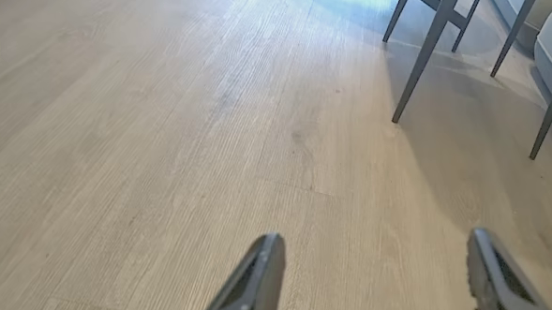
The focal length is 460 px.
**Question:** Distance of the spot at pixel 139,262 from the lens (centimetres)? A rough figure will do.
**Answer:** It's about 68 cm away.

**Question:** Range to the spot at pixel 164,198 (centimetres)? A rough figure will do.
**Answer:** It's about 79 cm away.

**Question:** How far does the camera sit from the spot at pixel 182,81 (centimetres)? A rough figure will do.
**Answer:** Close to 107 cm.

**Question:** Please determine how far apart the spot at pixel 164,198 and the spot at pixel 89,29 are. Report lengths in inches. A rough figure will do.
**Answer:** roughly 22 in

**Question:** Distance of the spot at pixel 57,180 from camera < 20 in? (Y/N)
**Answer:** N

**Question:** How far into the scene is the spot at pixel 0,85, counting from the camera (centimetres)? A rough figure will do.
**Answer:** Maybe 95 cm.

